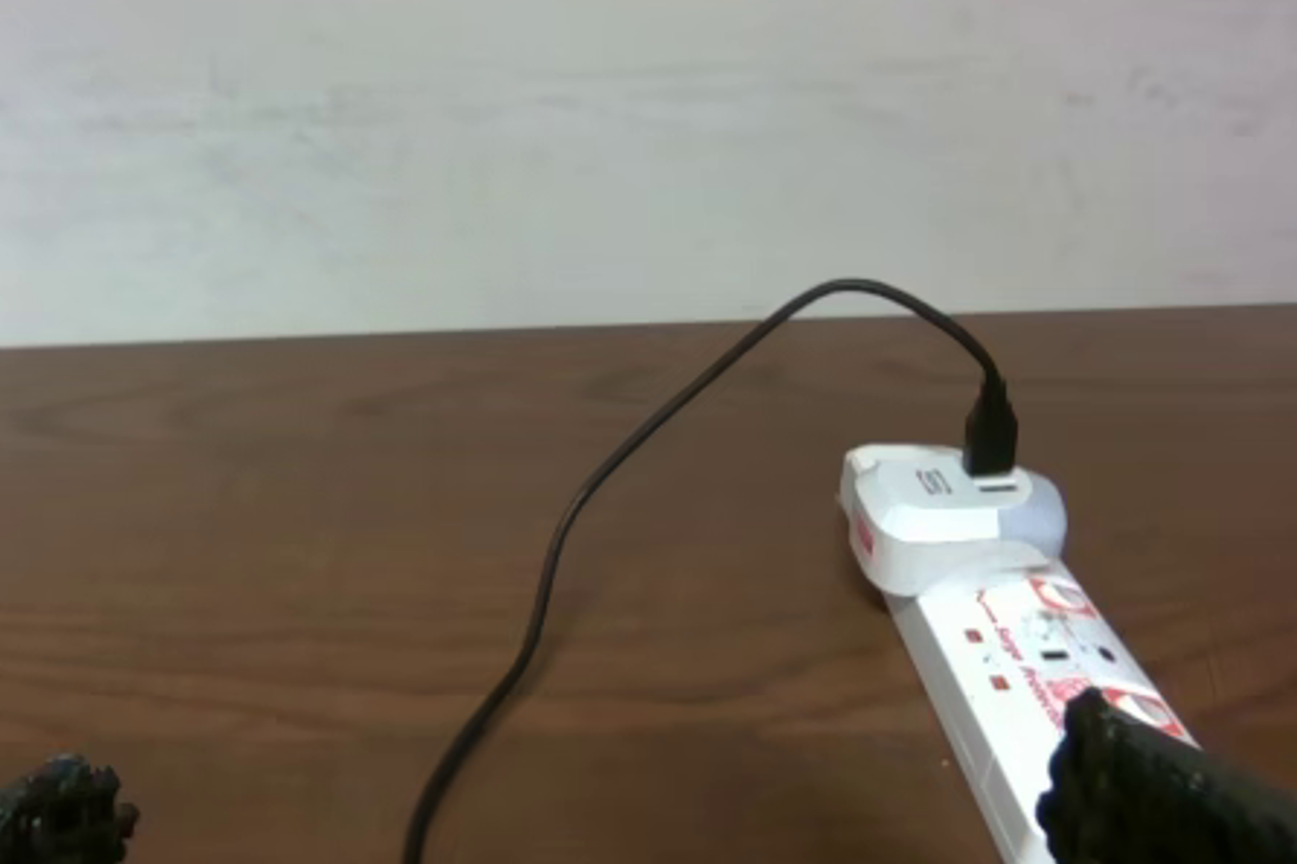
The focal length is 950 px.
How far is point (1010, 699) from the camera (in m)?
0.292
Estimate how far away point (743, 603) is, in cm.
37.6
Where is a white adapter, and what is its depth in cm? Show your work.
Position in the image: (958, 536)
Opposite edges: (924, 691), (1094, 609)
Size in pixels = √((1094 − 924)² + (691 − 609)²) = 189 px
Actual size ≈ 6.7 cm
Depth = focal length × actual size ÷ size in pixels = 950 × 6.7 ÷ 189 = 33.7 cm
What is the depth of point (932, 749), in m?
0.307
